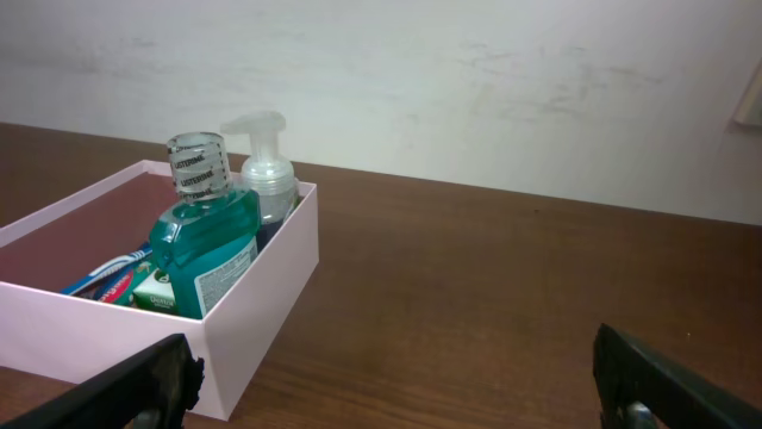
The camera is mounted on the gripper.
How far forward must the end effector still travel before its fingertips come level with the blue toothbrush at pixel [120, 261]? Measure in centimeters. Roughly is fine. 24
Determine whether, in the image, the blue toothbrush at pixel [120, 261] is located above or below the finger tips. above
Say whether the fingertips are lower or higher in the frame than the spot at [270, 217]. lower
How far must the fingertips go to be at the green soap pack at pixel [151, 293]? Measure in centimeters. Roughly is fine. 30
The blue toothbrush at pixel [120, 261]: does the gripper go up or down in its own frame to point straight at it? down
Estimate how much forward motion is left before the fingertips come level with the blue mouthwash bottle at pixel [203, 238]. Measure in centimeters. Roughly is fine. 13
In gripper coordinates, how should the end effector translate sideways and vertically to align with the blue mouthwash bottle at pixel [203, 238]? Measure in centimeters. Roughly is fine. left 11, then down 4
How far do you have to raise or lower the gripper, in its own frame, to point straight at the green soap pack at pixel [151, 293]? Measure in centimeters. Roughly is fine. down 13
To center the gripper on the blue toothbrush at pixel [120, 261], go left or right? left
